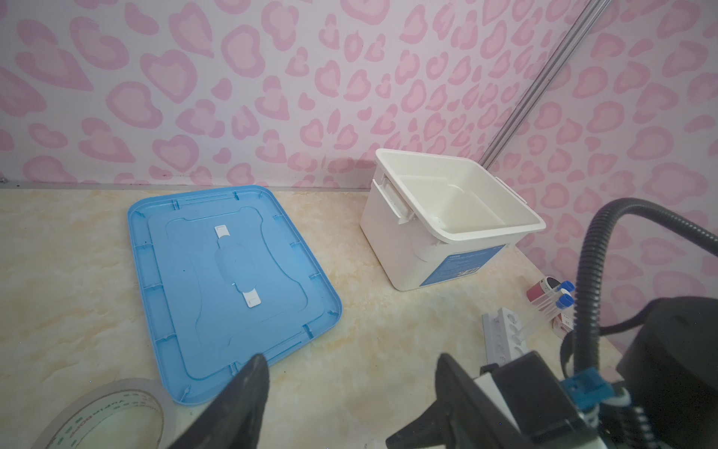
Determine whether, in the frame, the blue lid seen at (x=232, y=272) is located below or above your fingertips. In the frame, the blue lid seen at (x=232, y=272) is above the fingertips.
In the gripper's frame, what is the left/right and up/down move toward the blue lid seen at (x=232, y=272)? Go 18.2 cm left and 15.6 cm down.
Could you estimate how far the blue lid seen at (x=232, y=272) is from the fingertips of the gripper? 35.8 cm away.
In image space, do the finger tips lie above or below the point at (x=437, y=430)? The finger tips appear above the point at (x=437, y=430) in the image.
